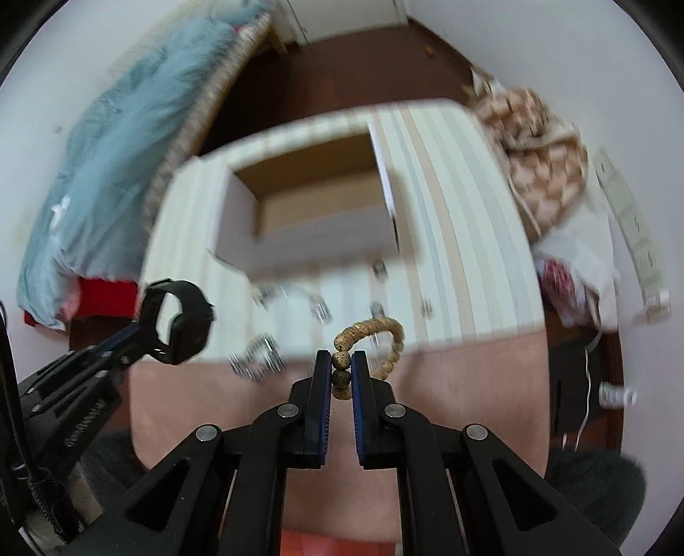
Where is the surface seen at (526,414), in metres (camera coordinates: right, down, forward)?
(0.177, 0.128, 0.183)

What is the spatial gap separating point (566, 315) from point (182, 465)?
0.79 metres

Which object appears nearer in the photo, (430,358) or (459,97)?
(430,358)

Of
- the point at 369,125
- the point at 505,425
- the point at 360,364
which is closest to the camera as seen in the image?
the point at 360,364

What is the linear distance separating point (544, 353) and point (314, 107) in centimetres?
136.5

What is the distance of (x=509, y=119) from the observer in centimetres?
51.4

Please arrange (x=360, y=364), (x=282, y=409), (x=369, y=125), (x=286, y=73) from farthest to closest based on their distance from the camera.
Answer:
(x=286, y=73) → (x=369, y=125) → (x=360, y=364) → (x=282, y=409)

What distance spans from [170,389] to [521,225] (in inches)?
19.44

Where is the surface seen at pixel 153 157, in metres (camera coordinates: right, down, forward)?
(-0.435, -0.286, 0.455)

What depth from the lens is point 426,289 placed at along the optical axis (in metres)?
0.25

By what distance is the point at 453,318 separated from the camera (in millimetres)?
236

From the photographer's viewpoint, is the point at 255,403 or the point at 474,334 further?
the point at 255,403

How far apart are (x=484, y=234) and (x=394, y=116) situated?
23.4 cm

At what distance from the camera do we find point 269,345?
0.899 feet

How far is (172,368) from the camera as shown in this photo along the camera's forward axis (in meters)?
0.30

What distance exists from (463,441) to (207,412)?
311 mm

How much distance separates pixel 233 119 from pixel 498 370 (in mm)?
1725

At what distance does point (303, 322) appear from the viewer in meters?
0.27

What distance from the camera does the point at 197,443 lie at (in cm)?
5.3

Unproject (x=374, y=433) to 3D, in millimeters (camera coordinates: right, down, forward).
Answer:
(9, 44, 67)

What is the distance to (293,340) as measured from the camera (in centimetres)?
26.9

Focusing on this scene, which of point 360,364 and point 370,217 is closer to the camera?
point 360,364

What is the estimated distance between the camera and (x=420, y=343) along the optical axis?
0.24m
